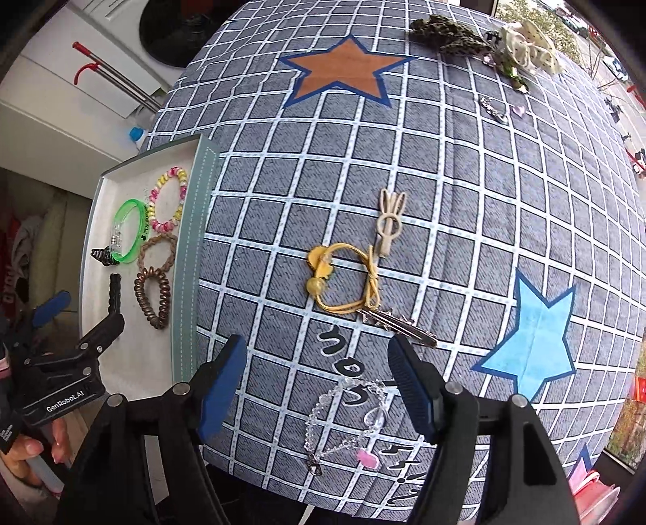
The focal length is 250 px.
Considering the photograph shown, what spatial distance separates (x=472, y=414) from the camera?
5.6 cm

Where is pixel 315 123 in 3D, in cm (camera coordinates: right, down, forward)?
(-0.1, -14.4, 20.4)

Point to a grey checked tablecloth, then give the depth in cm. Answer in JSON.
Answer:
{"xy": [464, 170], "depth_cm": 17.1}

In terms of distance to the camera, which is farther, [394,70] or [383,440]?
[394,70]

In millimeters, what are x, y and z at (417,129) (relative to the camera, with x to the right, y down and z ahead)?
(92, -133, 184)

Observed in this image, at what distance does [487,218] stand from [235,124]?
265mm

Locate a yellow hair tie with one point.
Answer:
(342, 282)

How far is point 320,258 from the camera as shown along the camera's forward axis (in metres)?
0.186

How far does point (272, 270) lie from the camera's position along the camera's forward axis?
20.0 centimetres

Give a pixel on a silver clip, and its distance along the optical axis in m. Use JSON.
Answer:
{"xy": [397, 322], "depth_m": 0.171}

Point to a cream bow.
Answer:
[528, 47]

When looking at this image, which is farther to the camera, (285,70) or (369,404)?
(285,70)

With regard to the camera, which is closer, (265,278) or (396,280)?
(396,280)

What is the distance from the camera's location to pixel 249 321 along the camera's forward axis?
20.1 cm

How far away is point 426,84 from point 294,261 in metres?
0.231

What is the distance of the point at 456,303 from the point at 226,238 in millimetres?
201

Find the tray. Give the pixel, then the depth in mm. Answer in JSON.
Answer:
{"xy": [189, 258], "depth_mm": 199}

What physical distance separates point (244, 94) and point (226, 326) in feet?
0.852

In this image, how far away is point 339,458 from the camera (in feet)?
0.570

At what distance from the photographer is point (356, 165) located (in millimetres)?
192

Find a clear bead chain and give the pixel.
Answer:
(342,420)

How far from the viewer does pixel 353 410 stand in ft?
0.578

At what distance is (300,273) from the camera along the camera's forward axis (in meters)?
0.195
